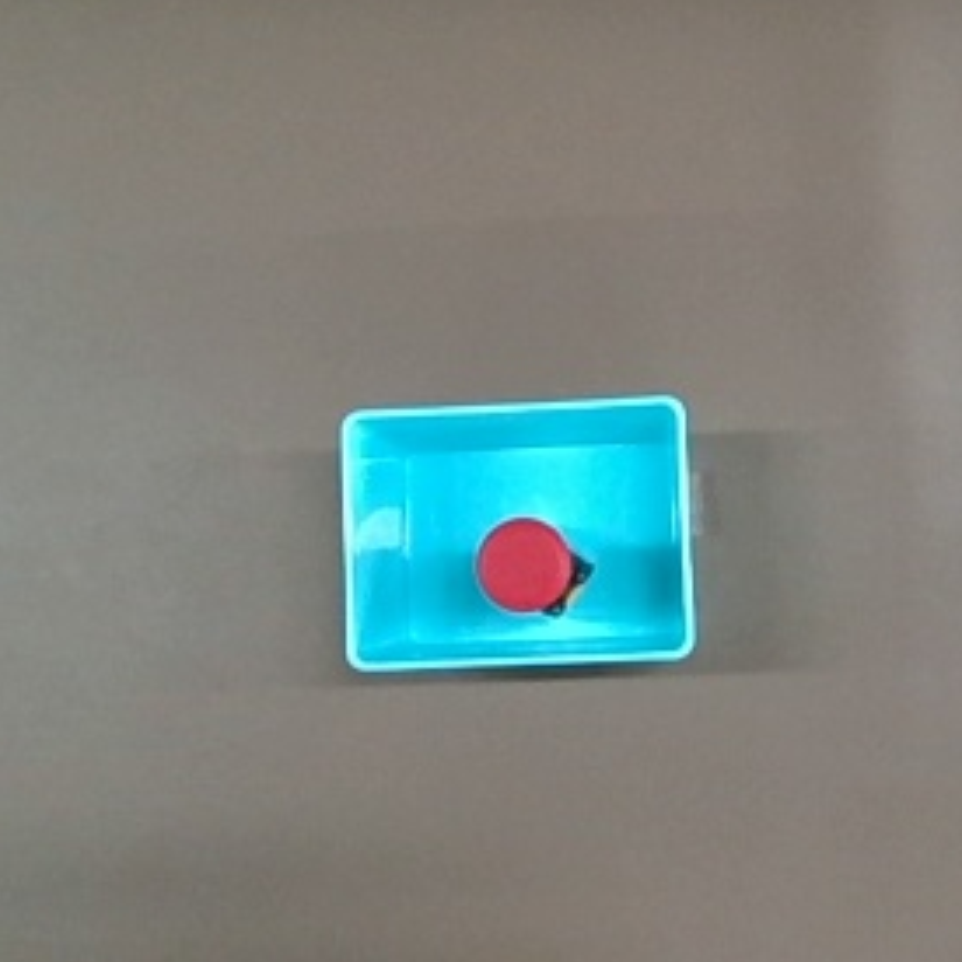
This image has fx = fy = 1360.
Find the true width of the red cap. approx. 4.0 centimetres
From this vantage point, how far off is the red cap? approx. 54.7 centimetres
